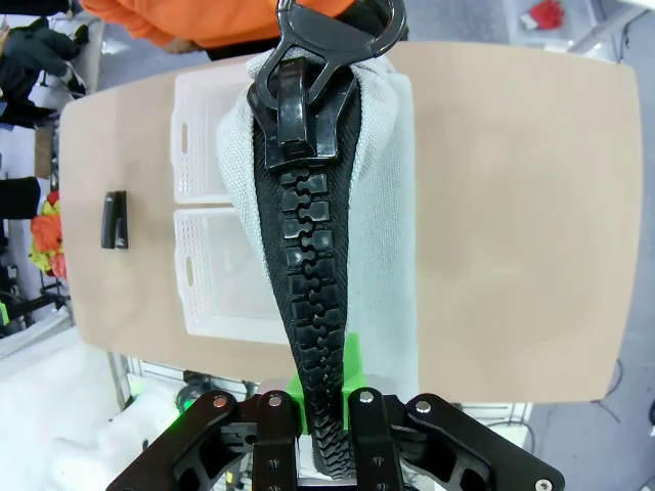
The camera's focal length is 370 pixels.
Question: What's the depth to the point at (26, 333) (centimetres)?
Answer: About 163.5 cm.

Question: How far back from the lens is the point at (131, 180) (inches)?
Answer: About 25.6 in.

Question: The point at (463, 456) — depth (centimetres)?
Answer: About 8.2 cm.

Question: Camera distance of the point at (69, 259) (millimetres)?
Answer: About 729 mm.

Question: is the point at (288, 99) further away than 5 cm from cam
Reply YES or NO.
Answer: YES.

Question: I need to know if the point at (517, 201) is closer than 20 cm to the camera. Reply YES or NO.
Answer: NO.

